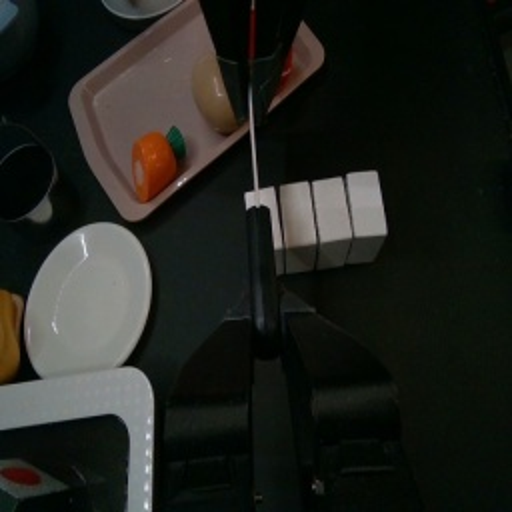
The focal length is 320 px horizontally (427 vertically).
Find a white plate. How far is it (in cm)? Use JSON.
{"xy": [89, 305], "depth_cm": 25.6}
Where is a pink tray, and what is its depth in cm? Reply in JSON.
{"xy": [145, 87], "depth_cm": 33.1}
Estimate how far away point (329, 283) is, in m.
0.256
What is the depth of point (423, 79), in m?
0.307
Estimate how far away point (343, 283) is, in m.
0.255
